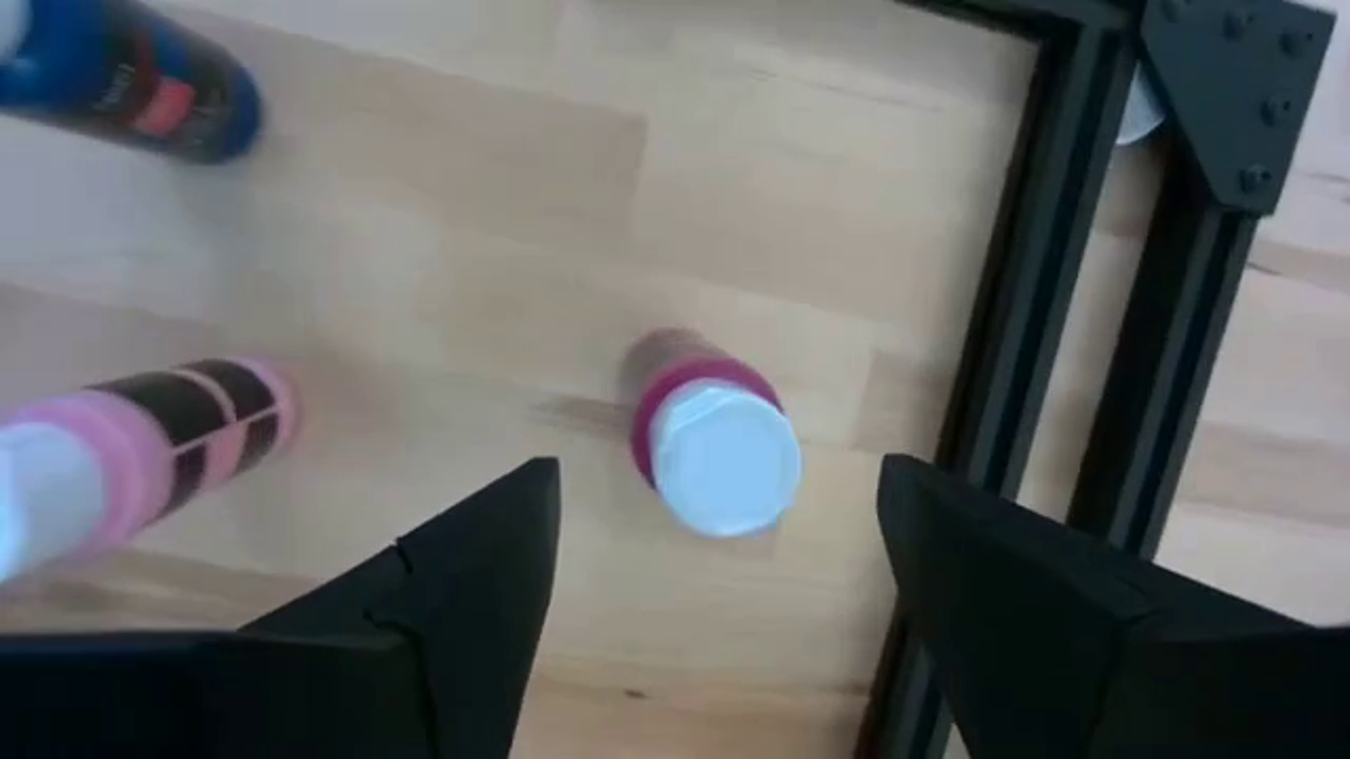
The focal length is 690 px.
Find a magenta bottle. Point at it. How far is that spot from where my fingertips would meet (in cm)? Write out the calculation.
Where the fingertips would meet: at (738, 490), depth: about 10.9 cm
Magenta bottle: at (114, 450), depth: about 13.5 cm
Ahead = object depth - fingertip depth = 13.5 - 10.9 = 2.6 cm
Right of the fingertips: about -12.1 cm
Down from the fingertips: about -0.3 cm
Distance = sqrt(ahead^2 + right^2 + down^2) = sqrt(2.6^2 + (-12.1)^2 + (-0.3)^2) = 12.4 cm
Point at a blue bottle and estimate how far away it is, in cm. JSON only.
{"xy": [119, 76], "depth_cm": 13.9}
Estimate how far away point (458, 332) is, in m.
0.213
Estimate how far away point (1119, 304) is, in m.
0.230
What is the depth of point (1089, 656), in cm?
6.2
